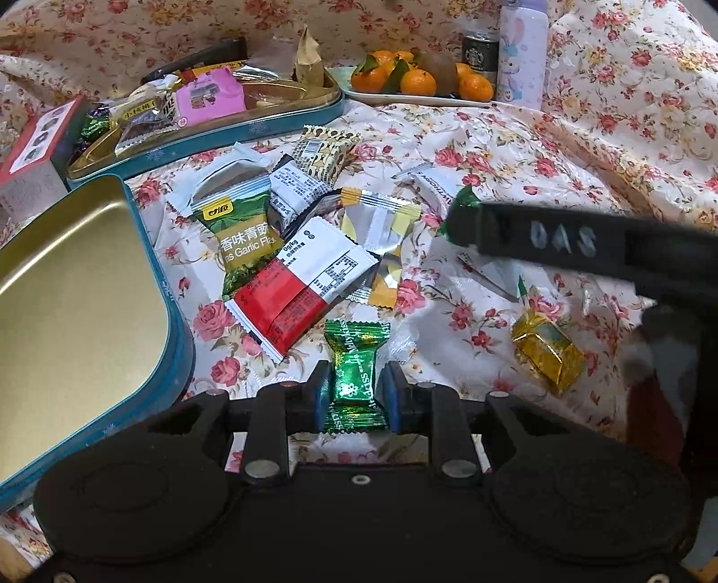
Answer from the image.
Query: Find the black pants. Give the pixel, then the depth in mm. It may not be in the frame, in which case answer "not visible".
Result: not visible
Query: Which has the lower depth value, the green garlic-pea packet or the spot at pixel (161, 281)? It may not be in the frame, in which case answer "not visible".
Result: The spot at pixel (161, 281) is closer to the camera.
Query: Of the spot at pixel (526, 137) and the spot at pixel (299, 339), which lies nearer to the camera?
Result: The spot at pixel (299, 339) is closest.
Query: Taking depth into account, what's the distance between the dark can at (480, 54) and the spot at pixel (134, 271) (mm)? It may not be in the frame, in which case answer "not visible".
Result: It's about 467 mm.
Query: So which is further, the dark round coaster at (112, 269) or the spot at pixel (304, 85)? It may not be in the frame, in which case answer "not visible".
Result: not visible
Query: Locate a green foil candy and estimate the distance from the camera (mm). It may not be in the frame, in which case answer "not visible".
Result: (357, 359), 151 mm
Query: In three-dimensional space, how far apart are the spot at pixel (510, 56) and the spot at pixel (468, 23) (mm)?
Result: They're about 94 mm apart.
